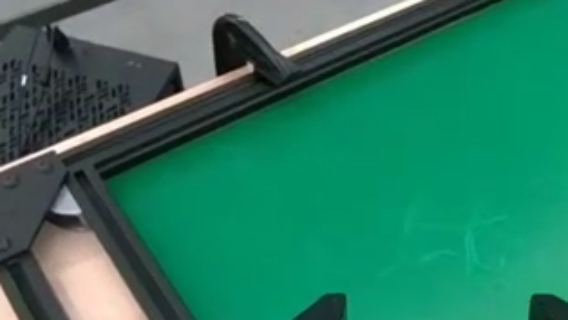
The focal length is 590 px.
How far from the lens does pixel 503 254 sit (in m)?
0.370

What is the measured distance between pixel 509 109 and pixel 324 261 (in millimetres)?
202

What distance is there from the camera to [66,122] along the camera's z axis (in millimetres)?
827

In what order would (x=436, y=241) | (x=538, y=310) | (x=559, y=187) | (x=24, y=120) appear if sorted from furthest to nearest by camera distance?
(x=24, y=120) > (x=559, y=187) > (x=436, y=241) > (x=538, y=310)

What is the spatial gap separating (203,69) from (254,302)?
1.406 meters

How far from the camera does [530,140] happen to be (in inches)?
16.94

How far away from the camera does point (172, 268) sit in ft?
1.219

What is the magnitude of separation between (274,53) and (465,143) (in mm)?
156

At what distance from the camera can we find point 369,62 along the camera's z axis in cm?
48.3

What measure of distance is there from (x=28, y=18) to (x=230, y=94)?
160.0 centimetres

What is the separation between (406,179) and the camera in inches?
16.12

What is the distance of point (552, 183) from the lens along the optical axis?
404mm

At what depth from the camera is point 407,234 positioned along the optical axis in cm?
38.2

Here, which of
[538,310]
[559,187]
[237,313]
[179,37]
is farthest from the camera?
[179,37]

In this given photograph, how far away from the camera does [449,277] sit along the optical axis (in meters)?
0.361

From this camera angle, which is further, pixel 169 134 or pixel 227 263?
pixel 169 134

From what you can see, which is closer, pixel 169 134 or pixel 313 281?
pixel 313 281

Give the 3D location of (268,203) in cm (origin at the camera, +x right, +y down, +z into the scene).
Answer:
(-0.9, 3.0, 40.0)

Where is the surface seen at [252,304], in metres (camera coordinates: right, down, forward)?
(-0.018, 0.087, 0.355)

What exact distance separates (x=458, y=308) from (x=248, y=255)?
0.136 metres

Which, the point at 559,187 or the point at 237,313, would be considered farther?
the point at 559,187

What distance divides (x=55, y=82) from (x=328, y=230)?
60.5 cm

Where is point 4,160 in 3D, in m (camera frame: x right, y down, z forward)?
(-0.338, 0.003, 0.792)
